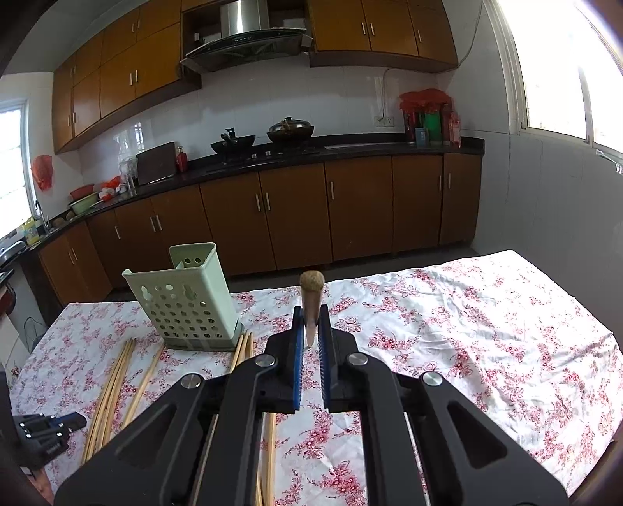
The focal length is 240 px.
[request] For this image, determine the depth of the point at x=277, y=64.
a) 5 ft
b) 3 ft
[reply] a
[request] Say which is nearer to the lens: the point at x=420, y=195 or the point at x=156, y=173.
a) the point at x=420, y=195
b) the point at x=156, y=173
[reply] a
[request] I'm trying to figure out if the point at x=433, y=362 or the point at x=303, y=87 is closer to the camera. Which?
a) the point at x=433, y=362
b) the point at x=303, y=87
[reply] a
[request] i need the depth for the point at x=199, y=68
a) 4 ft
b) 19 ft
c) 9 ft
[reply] a
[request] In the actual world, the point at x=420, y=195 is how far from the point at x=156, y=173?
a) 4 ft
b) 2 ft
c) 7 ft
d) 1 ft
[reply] c
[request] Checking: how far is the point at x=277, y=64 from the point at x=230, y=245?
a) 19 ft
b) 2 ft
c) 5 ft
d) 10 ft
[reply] c
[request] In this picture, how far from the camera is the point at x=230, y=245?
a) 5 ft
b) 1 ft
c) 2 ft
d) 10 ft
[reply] a
